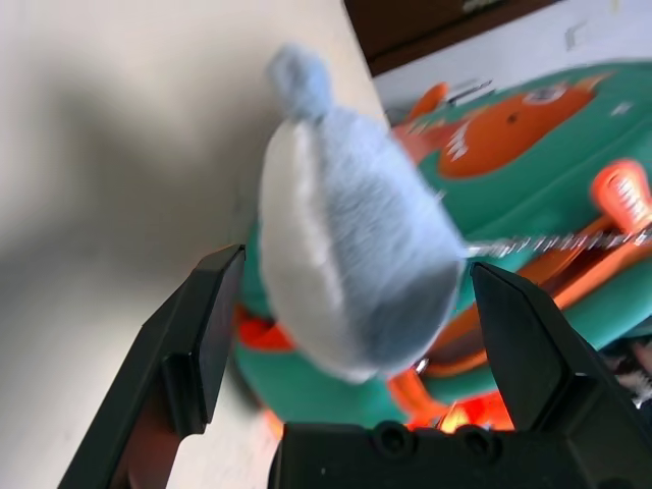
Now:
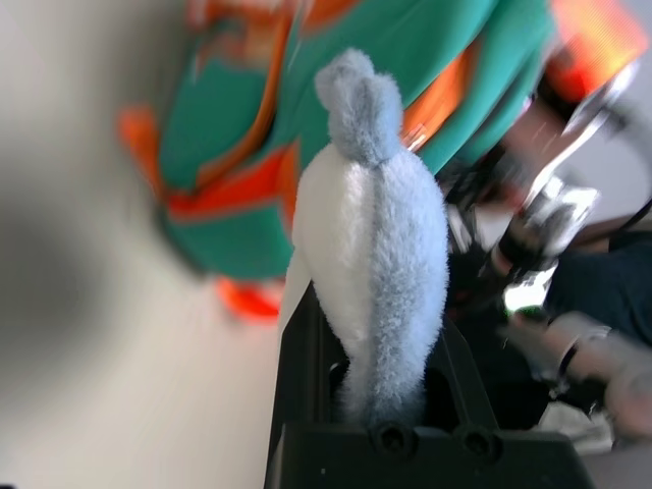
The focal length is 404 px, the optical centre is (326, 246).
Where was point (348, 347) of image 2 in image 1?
moved
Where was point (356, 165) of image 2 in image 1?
moved
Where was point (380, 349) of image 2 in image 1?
moved
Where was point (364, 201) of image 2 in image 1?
moved
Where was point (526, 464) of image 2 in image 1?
on the gripper
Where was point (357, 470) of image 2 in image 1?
on the gripper
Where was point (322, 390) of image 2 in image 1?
on the gripper
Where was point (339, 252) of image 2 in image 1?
moved
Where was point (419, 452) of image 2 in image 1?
on the gripper
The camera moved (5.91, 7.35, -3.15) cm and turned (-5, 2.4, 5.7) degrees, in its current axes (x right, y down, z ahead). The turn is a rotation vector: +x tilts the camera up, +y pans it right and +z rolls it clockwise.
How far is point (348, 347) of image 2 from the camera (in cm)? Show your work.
In image 1: it moved, so can't triangulate
Depth by eye ≈ 8.5 cm
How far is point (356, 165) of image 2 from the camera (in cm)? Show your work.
In image 1: it moved, so can't triangulate
Depth by eye ≈ 7.9 cm
